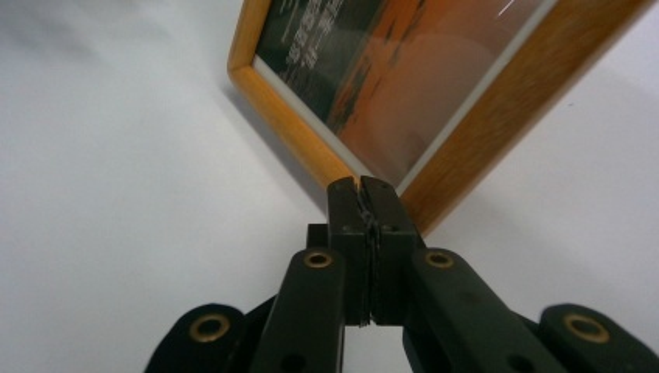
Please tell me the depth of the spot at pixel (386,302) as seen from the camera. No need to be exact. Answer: 7 centimeters
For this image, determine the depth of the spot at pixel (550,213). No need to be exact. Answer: 15 centimeters
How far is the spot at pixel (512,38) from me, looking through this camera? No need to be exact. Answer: 9 centimeters
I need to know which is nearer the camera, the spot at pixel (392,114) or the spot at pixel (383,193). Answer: the spot at pixel (383,193)
